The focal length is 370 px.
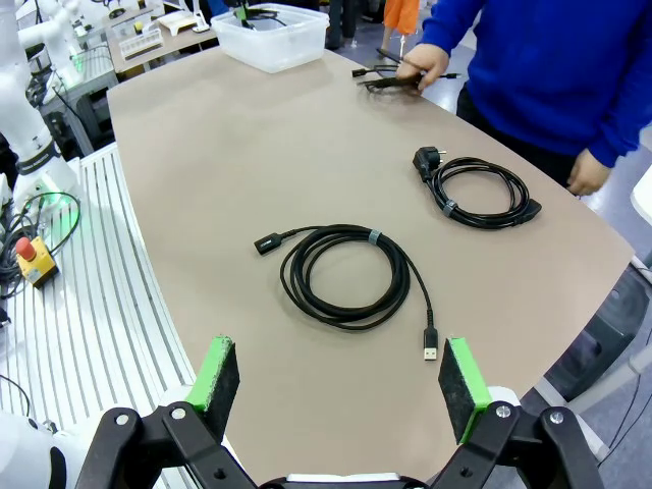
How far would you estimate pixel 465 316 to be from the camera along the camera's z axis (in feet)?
1.280

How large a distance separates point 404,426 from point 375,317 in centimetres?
12.3

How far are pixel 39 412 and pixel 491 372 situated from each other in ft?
2.276

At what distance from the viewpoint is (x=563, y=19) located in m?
0.465

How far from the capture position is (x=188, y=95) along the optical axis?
790 mm

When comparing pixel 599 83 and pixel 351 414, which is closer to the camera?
pixel 351 414

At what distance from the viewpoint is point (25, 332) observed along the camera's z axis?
55.7 centimetres

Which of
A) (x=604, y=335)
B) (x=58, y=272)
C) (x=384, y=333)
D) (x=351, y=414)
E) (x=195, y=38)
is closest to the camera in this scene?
(x=351, y=414)

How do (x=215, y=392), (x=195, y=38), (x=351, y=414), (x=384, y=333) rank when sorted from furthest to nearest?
(x=195, y=38), (x=384, y=333), (x=351, y=414), (x=215, y=392)

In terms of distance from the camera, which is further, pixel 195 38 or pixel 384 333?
pixel 195 38

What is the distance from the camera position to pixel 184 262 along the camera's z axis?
0.460m

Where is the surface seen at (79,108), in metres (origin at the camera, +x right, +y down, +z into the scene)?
(-1.607, -0.930, 1.889)

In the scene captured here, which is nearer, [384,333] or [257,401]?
[257,401]

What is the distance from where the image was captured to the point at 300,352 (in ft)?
1.225

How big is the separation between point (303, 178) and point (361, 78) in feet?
1.236

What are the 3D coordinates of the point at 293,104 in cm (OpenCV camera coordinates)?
(-7.0, -30.0, 71.1)

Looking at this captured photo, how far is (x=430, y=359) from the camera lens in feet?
1.171

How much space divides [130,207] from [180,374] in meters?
0.444

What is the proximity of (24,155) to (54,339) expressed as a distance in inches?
19.20

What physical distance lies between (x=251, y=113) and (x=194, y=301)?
17.13 inches

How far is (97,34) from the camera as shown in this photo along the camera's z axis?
2481 mm

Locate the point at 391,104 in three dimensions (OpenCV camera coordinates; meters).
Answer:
(0.125, -0.294, 0.692)

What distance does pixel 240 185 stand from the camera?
551 millimetres
